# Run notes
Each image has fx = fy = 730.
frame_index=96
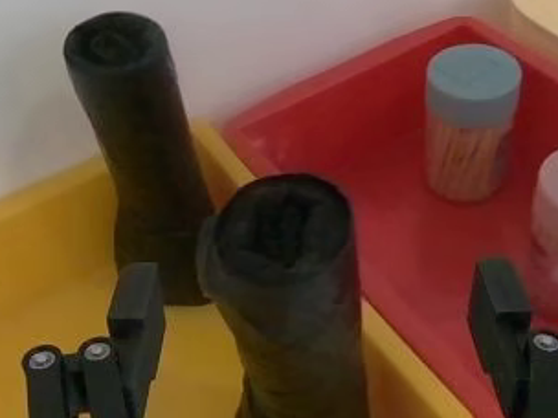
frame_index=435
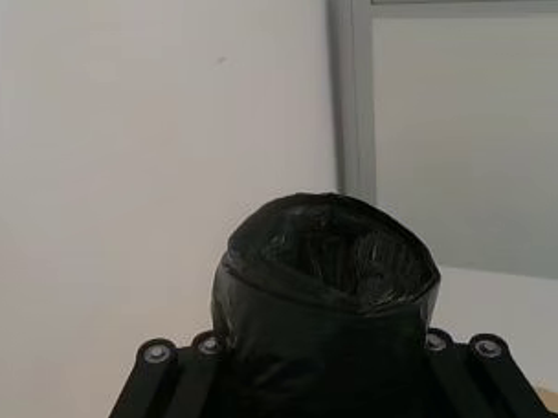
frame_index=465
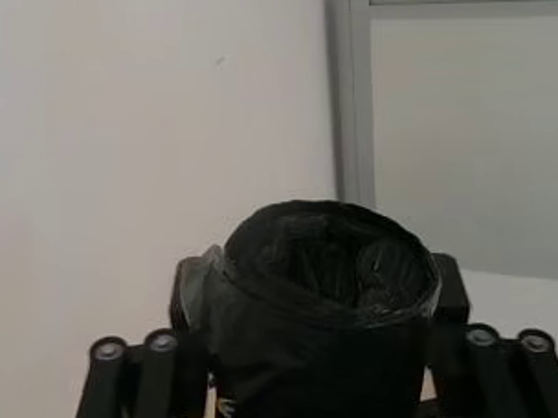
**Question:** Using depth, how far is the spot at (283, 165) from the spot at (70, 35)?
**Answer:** 13.8in

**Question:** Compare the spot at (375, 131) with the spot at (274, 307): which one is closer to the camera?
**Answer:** the spot at (274, 307)

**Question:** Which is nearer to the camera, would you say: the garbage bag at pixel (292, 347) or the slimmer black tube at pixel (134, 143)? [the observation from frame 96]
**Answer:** the garbage bag

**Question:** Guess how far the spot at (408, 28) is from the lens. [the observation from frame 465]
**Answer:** 29.7in

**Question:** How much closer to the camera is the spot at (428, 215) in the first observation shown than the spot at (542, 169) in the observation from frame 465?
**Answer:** 13.4in

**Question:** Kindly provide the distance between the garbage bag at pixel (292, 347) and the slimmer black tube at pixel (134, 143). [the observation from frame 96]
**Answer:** 5.5in

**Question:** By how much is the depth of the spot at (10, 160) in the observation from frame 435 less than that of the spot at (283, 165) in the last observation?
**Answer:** 14.2in

